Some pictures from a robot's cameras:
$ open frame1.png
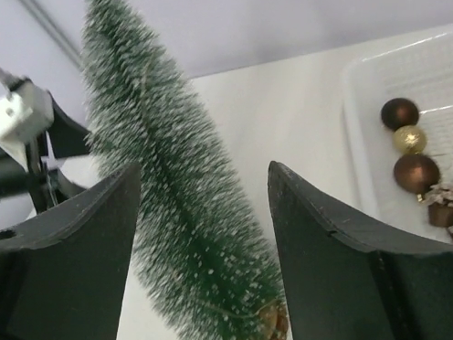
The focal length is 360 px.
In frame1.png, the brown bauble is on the right.
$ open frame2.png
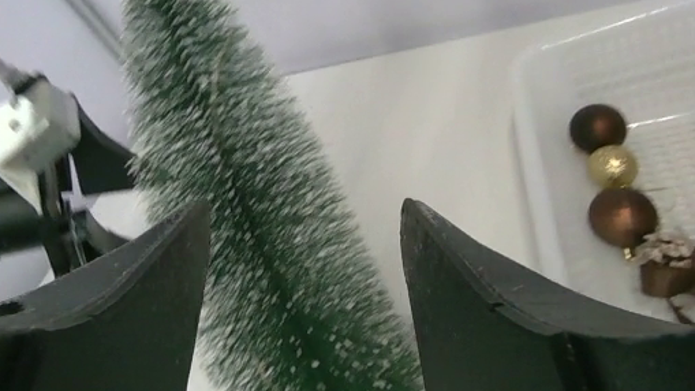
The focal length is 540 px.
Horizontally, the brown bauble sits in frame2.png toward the right.
